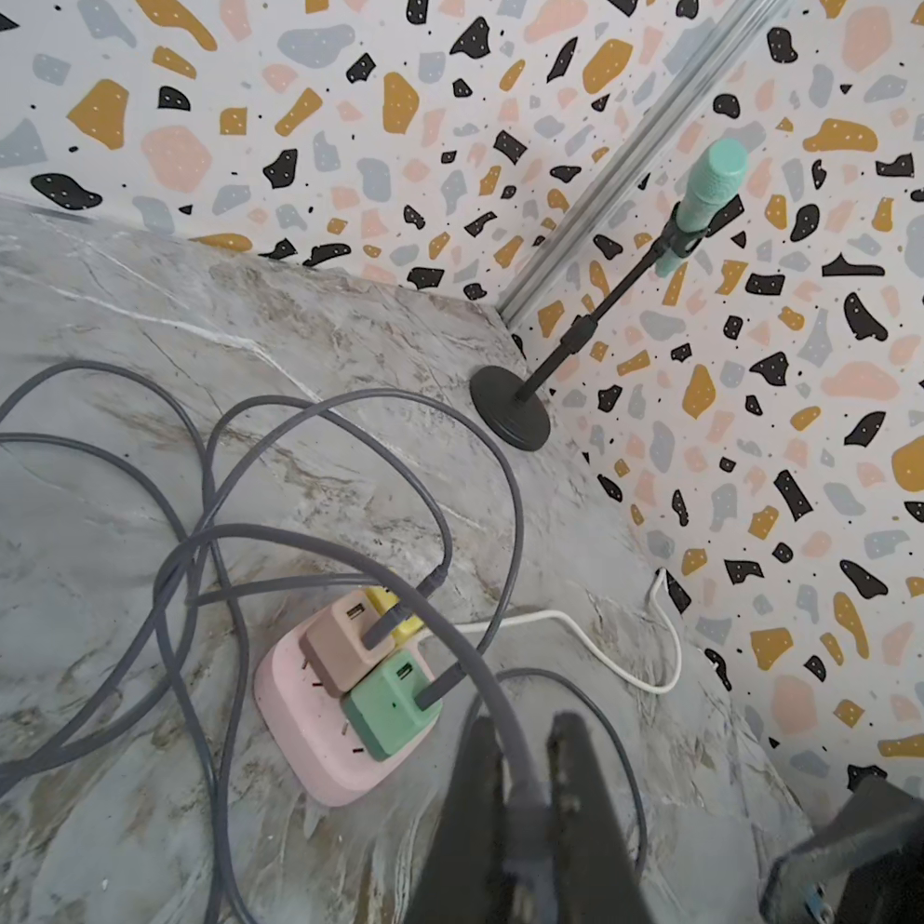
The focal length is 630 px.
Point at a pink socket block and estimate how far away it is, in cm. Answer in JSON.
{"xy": [334, 765], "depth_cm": 34.5}
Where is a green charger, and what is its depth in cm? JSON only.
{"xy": [383, 711], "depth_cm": 34.6}
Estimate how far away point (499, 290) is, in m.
0.930
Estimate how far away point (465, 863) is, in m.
0.067
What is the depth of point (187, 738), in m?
0.334
